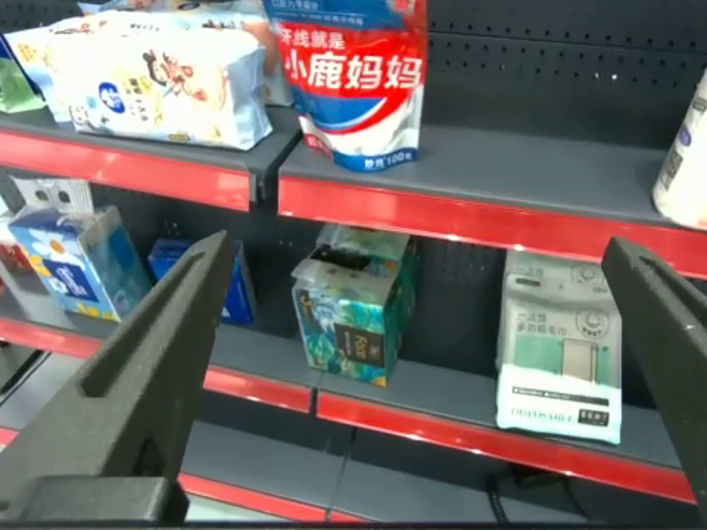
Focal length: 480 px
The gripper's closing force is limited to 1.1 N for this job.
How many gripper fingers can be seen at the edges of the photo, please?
Two
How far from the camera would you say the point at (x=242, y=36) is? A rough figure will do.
Around 19 inches.
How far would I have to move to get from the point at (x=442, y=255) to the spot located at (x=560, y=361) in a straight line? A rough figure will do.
Around 11 inches.
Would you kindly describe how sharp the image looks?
Slightly soft and blurry
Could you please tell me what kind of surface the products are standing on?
Dark grey store shelves
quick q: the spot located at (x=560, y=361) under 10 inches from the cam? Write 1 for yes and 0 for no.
0
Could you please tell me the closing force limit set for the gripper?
1.1 N
